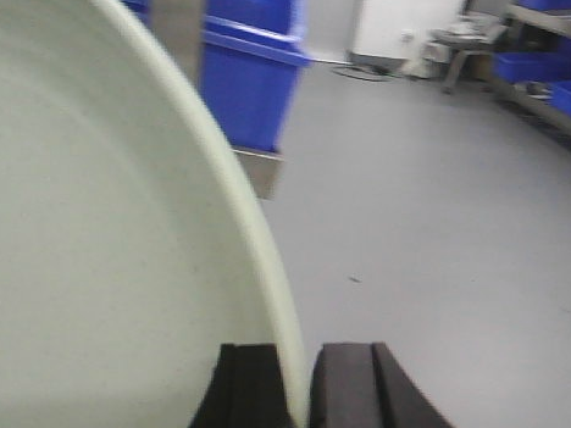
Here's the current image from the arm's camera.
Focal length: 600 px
Compare the depth of the point at (430, 424) and the smooth grey floor seen at (463, 256); which is closer to the camera? -> The point at (430, 424).
I need to know which is nearer the camera, the point at (361, 331) or the point at (60, 412). -> The point at (60, 412).
I need to know: is the point at (188, 256) nearer the camera than the point at (552, 355) is? Answer yes or no. -> Yes.
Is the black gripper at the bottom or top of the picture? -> Bottom
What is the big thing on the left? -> A pale green, smooth, rounded object
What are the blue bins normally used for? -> They are normally used for storing or carrying things.
